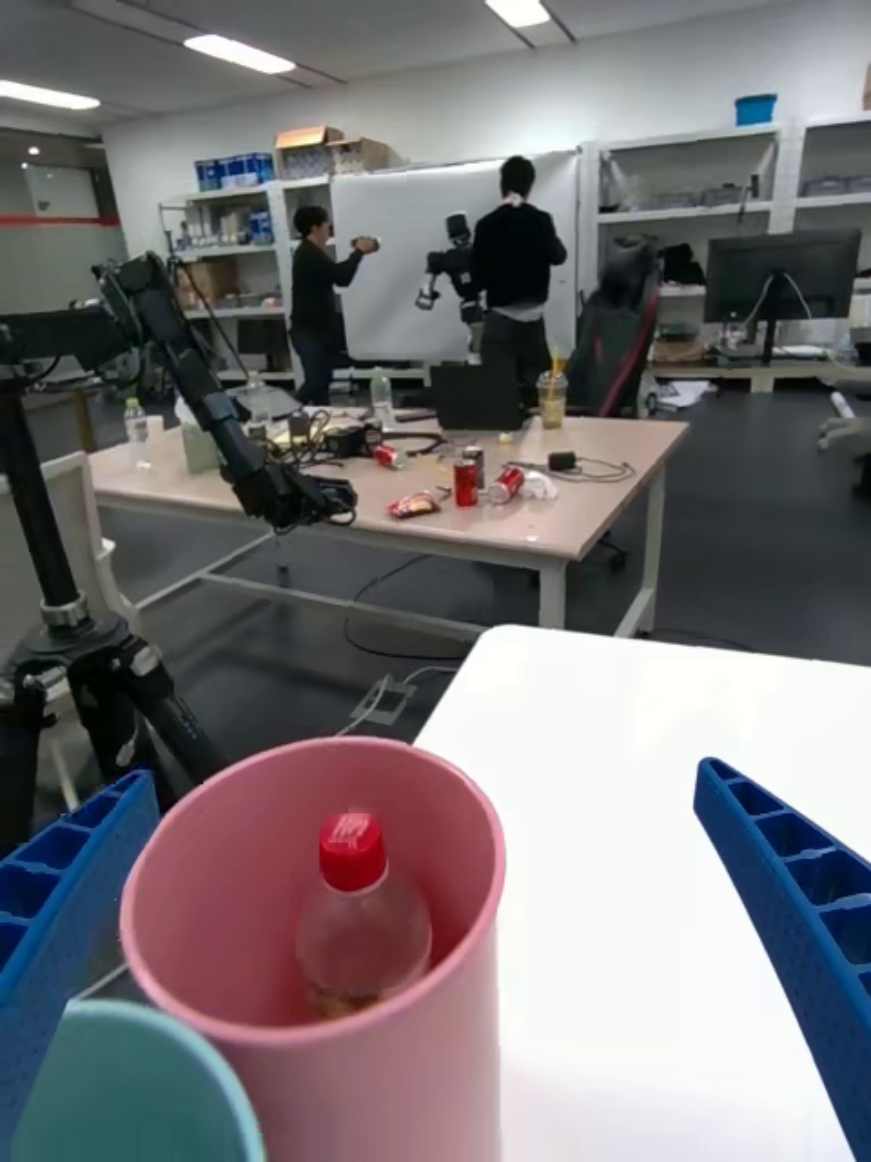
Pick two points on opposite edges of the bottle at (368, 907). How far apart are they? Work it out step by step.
True size ≈ 6.1 cm
Edge pixels: (298, 927), (419, 893)
Size in pixels = √((419 − 298)² + (927 − 893)²) = 126 px
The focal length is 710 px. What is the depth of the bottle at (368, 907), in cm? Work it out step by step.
Distance from the camera = focal length × true size / size in pixels = 710 × 6.1 / 126 = 34.4 cm
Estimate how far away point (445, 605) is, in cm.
283.6
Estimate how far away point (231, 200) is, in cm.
642.4
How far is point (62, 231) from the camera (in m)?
6.339
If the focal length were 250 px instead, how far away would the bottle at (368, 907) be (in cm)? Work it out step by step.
Distance from the camera = focal length × true size / size in pixels = 250 × 6.1 / 126 = 12.1 cm
